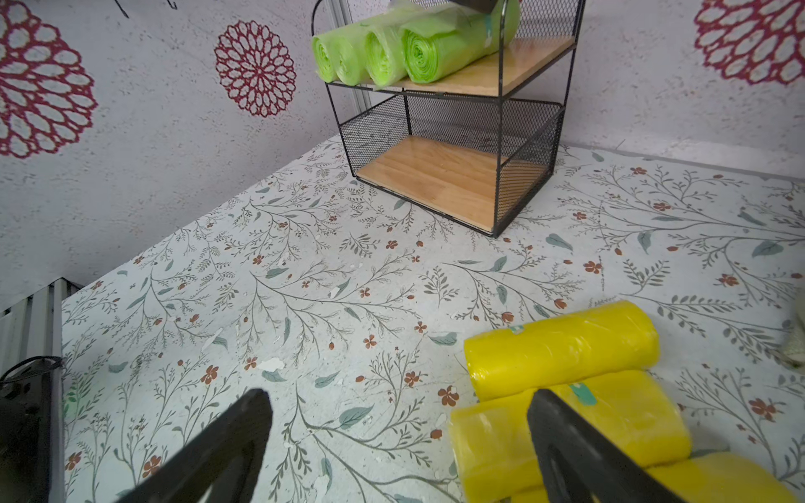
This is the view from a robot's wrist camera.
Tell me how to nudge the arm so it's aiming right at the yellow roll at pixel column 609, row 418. To line the gripper up with the yellow roll at pixel column 609, row 418, it should move 0.128 m right and 0.076 m down.
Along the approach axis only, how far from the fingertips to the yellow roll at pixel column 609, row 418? The approach depth from the fingertips to the yellow roll at pixel column 609, row 418 is about 0.048 m.
